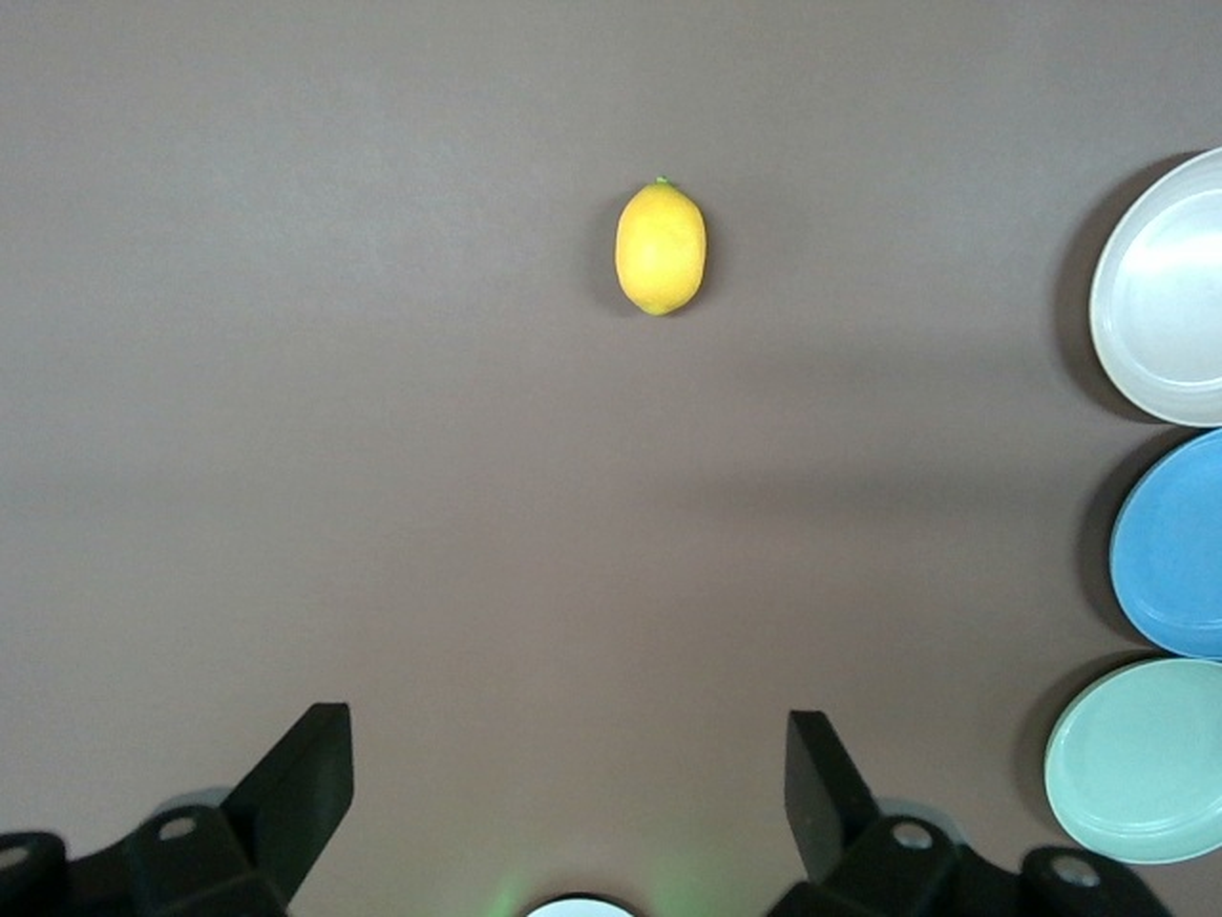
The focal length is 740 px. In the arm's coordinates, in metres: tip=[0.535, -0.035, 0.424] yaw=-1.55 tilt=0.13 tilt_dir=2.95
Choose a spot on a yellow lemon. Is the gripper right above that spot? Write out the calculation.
Yellow lemon: at (659, 239)
Going straight down, the gripper lands at: (618, 428)
Gap right in the image ≈ 0.032 m
Gap up in the image ≈ 0.136 m
Image right, in the arm's axes = (cos(yaw), sin(yaw)) = (cos(-1.55), sin(-1.55)) = (0.021, -1.000)
Image up, in the arm's axes = (-sin(yaw), cos(yaw)) = (1.000, 0.021)
Move = gap right × image right + gap up × image up = 0.032 × (0.021, -1.000) + 0.136 × (1.000, 0.021) = (0.137, -0.029) m
Target = tip + move = (0.535, -0.035) + (0.137, -0.029) = (0.672, -0.064) m
Length of the move = √(0.137² + (-0.029)²) = 0.140 m
Lined up (within 0.02 m)? 0.140 ≥ 0.02, so no
